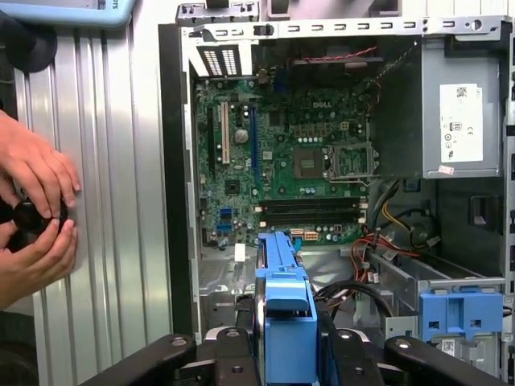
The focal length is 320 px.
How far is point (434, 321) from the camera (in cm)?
32.2
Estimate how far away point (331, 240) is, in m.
0.46
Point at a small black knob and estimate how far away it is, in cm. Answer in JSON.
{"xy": [27, 219], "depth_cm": 43.0}
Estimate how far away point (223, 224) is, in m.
0.46
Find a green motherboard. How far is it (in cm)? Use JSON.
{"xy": [286, 158], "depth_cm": 45.6}
